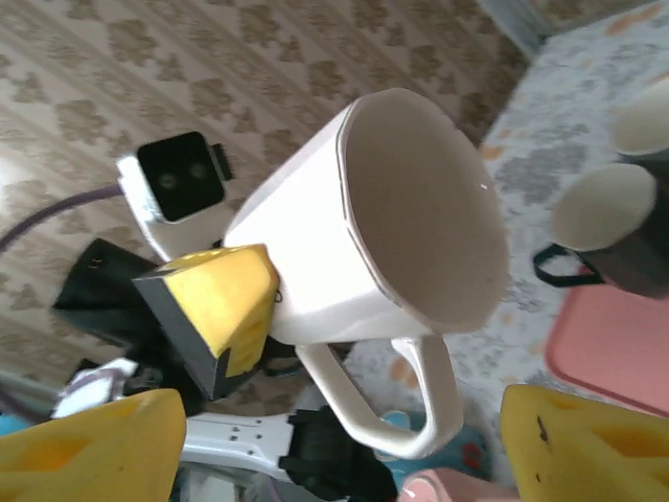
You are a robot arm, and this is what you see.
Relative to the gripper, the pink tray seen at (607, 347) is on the right.
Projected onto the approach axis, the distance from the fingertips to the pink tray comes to 0.231 metres.
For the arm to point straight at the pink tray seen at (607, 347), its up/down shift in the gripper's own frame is 0.169 metres down.
